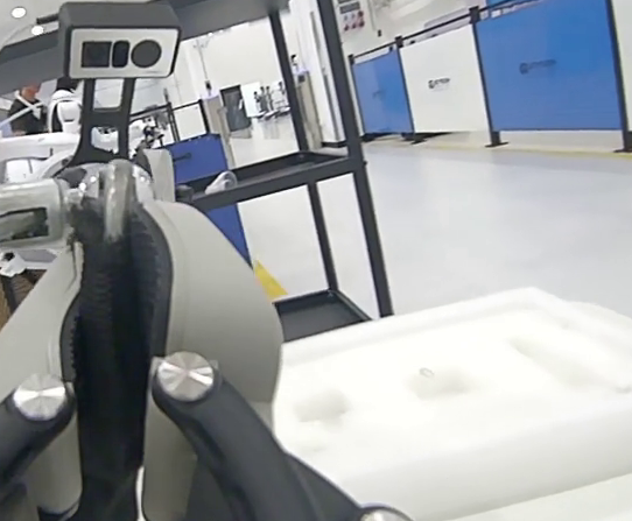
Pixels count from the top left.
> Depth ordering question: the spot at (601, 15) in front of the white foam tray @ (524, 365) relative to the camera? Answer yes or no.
no
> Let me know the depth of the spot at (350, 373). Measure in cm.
51.0 centimeters
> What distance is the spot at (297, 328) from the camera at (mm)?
1333 millimeters
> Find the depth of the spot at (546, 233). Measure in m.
2.904 meters
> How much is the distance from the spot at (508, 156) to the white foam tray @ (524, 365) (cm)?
444.7 centimeters
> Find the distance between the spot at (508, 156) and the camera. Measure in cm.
468.5 centimeters
